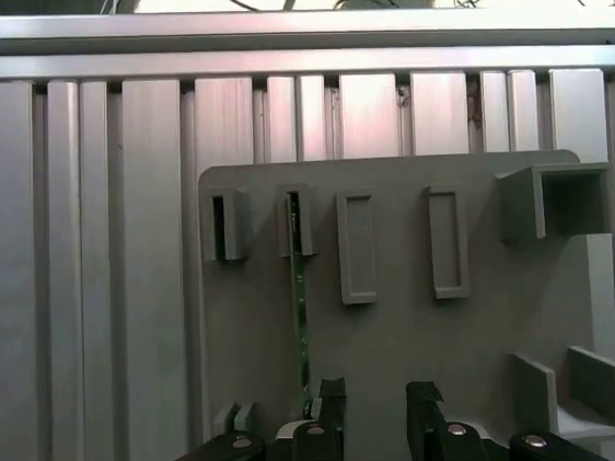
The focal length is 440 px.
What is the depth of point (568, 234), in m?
0.230
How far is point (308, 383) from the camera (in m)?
0.224
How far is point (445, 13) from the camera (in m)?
0.242
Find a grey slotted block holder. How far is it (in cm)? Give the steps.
Location: (419, 292)
Opposite edges: (207, 330), (590, 313)
Span in the image = √((590 - 207)² + (330 - 313)²) = 383 px
True span ≈ 20.5 cm
Distance = focal length · true span / span in the image = 440 · 20.5 / 383 = 23.6 cm
